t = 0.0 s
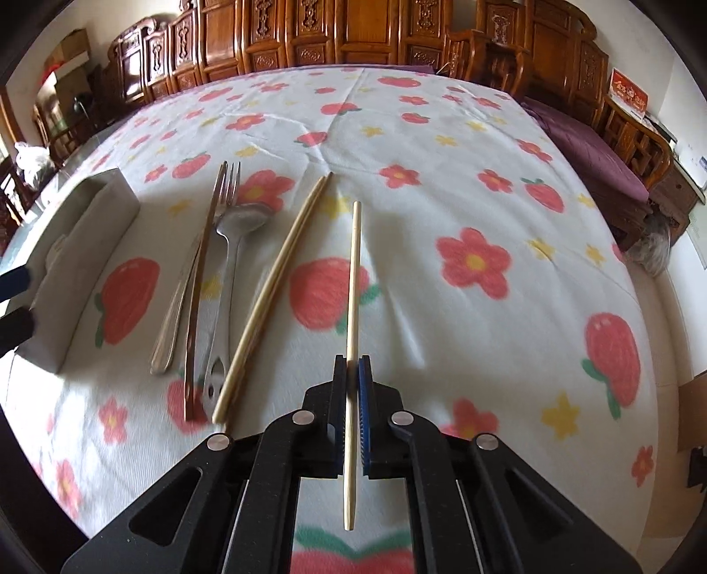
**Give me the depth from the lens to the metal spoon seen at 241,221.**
0.185 meters.

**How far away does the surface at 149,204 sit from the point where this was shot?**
0.214 meters.

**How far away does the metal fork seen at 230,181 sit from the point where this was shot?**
0.212 meters.

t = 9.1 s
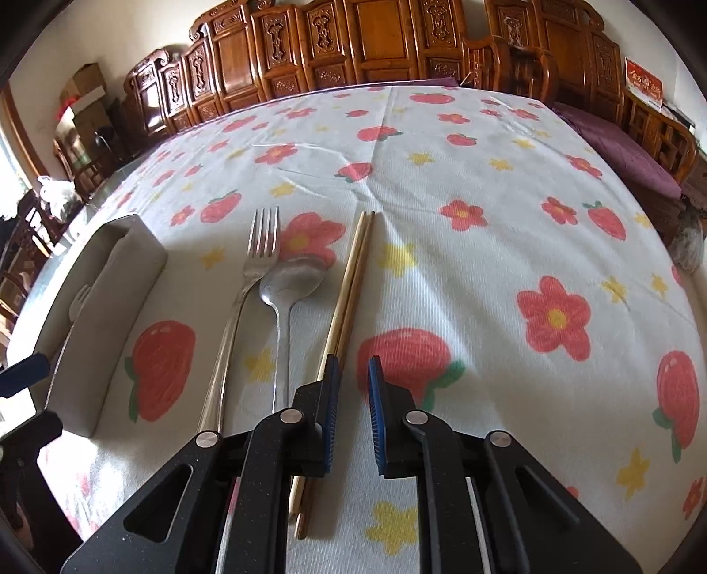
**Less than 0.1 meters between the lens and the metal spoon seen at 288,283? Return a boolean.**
False

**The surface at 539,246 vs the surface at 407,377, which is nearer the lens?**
The surface at 407,377.

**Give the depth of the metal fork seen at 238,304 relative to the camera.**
0.169 meters.

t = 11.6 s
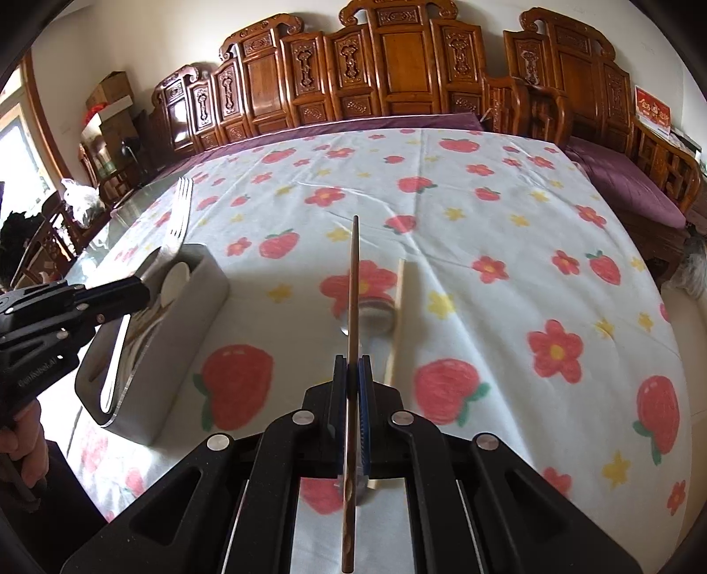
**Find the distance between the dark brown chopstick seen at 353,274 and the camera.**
0.154 meters.

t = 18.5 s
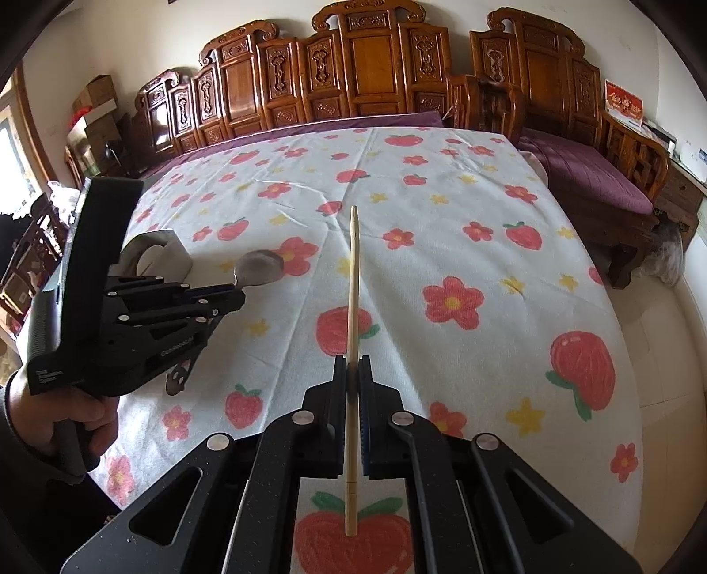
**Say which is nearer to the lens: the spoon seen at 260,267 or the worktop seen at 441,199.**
The spoon.

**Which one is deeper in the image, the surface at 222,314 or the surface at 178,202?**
The surface at 178,202.

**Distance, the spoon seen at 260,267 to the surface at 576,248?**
0.359 meters.

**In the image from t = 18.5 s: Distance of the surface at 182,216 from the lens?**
0.424 meters.

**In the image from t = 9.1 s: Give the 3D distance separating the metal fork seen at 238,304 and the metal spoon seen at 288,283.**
0.038 meters.

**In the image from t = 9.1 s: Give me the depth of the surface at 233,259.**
0.196 meters.

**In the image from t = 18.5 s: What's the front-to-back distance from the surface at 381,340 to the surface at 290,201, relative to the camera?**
0.162 meters.

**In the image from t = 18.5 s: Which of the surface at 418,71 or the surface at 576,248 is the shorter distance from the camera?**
The surface at 576,248.

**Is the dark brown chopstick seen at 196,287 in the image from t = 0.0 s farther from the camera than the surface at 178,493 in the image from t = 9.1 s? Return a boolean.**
True

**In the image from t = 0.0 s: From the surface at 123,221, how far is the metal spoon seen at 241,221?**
0.145 meters.

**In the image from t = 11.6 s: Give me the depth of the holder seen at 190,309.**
0.217 meters.

